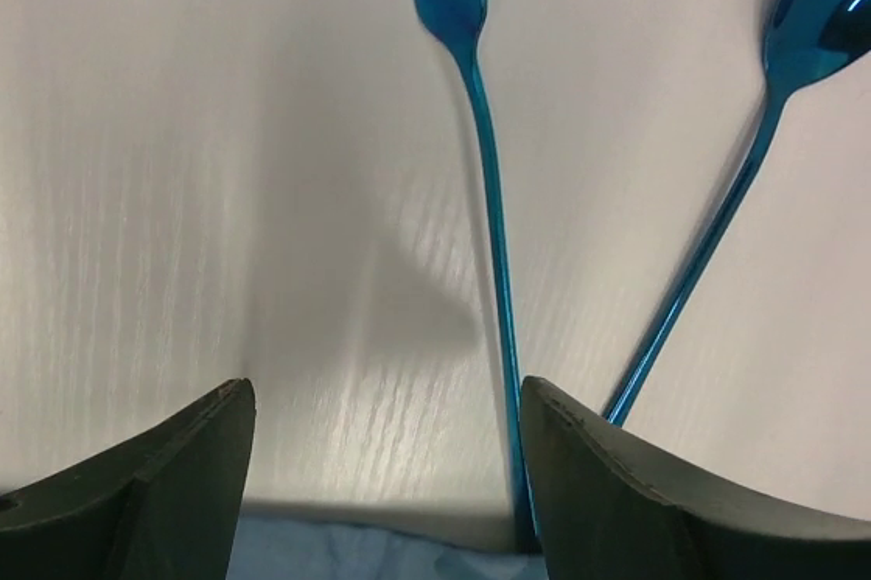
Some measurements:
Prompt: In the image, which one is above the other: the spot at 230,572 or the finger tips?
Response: The finger tips.

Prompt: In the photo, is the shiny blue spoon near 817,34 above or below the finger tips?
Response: Above.

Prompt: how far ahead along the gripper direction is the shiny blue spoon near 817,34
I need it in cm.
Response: 7 cm.

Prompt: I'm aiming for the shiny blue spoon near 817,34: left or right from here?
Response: Right.

